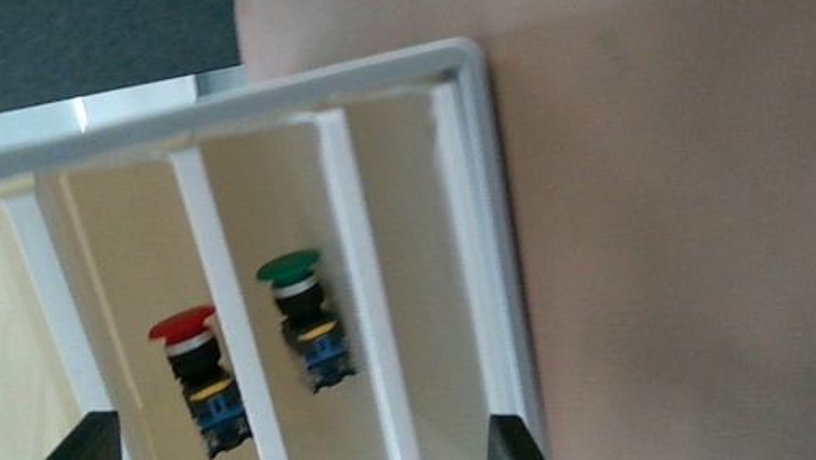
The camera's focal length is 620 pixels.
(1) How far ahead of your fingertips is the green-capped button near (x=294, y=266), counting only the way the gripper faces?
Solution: 193 millimeters in the pointing direction.
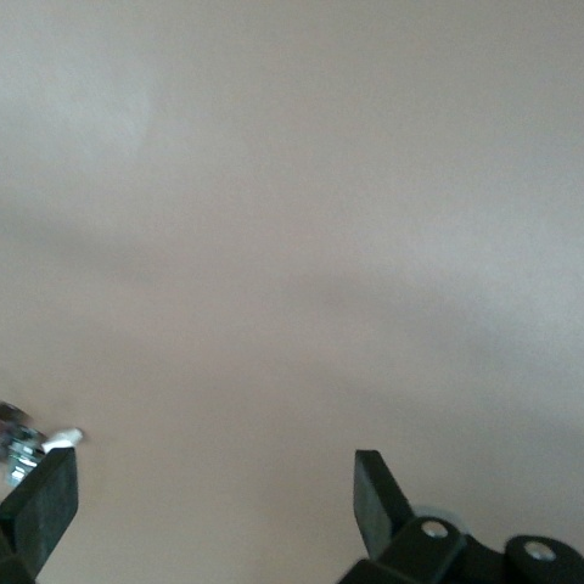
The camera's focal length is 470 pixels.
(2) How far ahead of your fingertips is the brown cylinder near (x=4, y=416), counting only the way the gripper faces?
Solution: 279 millimeters in the pointing direction.
